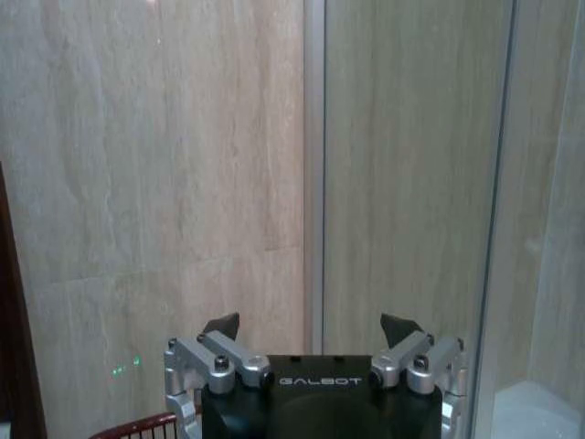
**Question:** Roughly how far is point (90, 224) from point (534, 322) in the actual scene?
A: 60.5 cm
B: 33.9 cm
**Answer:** A

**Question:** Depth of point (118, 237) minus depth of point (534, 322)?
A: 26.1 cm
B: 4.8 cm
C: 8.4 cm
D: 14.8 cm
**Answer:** A

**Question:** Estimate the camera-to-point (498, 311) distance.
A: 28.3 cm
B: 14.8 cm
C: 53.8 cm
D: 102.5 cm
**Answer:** A

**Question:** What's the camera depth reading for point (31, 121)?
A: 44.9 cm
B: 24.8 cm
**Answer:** A

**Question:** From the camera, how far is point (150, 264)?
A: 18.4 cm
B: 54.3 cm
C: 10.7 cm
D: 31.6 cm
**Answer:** B

